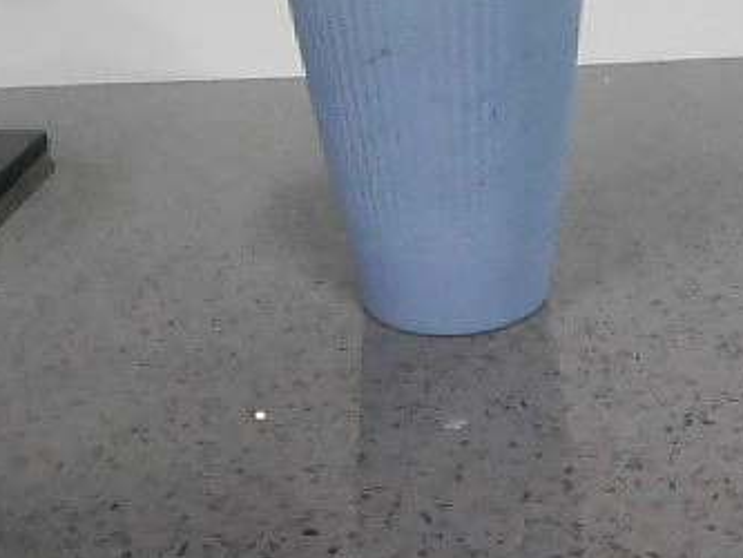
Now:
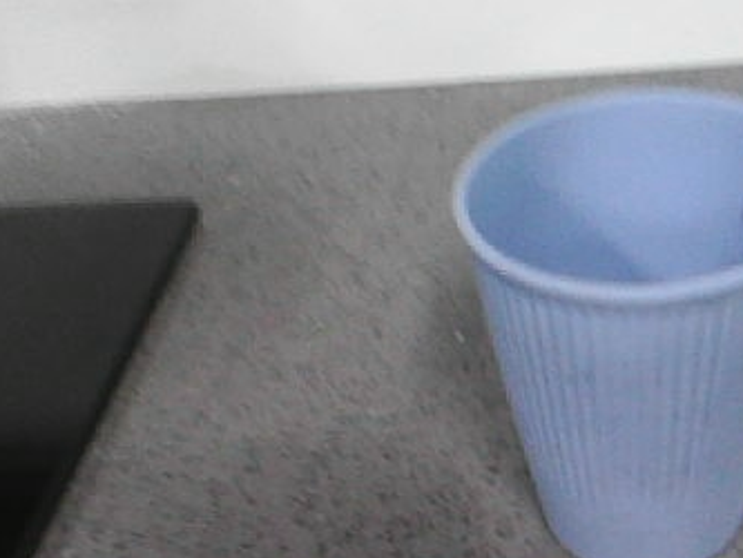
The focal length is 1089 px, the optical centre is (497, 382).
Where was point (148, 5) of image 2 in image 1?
out of view
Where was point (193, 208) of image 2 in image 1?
[42, 135]
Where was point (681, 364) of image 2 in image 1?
[464, 22]
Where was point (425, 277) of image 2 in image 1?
[265, 180]
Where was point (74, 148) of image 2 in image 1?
out of view
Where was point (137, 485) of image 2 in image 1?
out of view
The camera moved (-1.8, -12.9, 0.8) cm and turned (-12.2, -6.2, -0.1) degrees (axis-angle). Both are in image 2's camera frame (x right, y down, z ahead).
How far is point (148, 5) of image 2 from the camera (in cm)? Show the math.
In image 1: out of view, so can't triangulate
Depth by eye ≈ 49.8 cm
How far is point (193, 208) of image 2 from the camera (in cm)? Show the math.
In image 1: (42, 135)
Lens distortion: small
Without the rotation = (42, 135) rotated by (12.2, 6.2, 0.1) degrees = (148, -111)
Disparity in y = -111 − 208 = -319 px
Pixels from centre = -111 − 382 = -493 px
Depth = (focal length × move down − pixels from centre × move ahead) / disparity = (1089 × (-12.9) − (-493) × 0.8) / (-319) = (-14048.1 − (-394.4)) / (-319) = -13653.7 / (-319) = 42.8 cm
